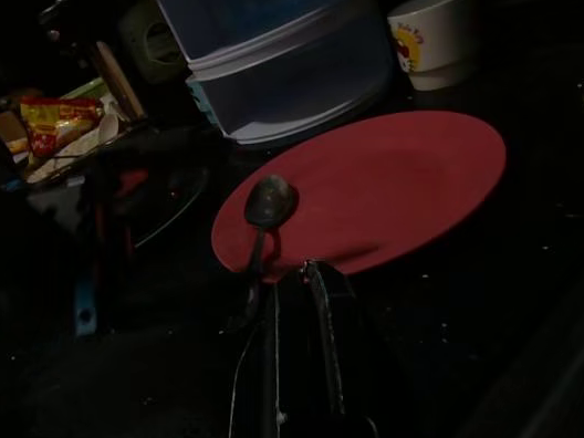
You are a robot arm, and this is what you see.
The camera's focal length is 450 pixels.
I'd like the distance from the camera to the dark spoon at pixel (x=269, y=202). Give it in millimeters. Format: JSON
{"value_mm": 364}

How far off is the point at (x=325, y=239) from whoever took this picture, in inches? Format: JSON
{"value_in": 12.1}

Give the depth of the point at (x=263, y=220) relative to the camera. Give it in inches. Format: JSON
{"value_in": 13.8}

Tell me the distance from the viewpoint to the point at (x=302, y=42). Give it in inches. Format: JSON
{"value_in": 18.2}

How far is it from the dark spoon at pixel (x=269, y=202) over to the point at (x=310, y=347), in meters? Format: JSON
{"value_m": 0.292}

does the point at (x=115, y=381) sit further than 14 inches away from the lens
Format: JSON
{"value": false}

